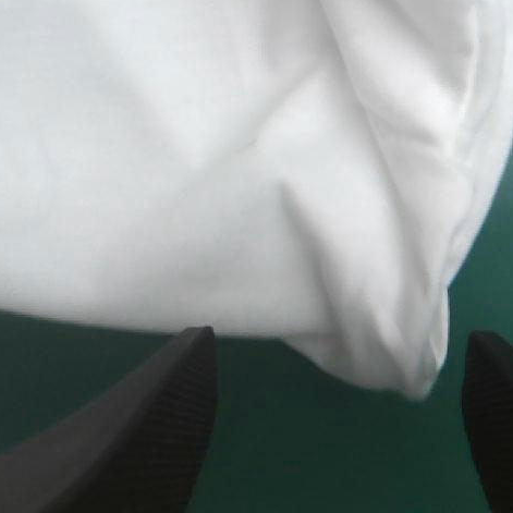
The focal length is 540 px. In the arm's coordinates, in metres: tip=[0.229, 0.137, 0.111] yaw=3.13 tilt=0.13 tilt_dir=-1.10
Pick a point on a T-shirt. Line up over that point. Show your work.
T-shirt: at (412, 361)
Where the gripper would land: (344, 326)
Offset right in the image ~ 0.018 m
Offset up in the image ~ -0.009 m
Image right, in the arm's axes = (cos(yaw), sin(yaw)) = (cos(3.13), sin(3.13)) = (-1.000, 0.012)
Image up, in the arm's axes = (-sin(yaw), cos(yaw)) = (-0.012, -1.000)
Move = offset right * image right + offset up * image up = 0.018 * (-1.000, 0.012) + (-0.009) * (-0.012, -1.000) = (-0.018, 0.009) m
Goal = tip + move = (0.229, 0.137) + (-0.018, 0.009) = (0.211, 0.146) m
Length of the move = sqrt((-0.018)**2 + 0.009**2) = 0.02012 m
Lined up already (within 0.02 m)? 0.02012 >= 0.02, so no
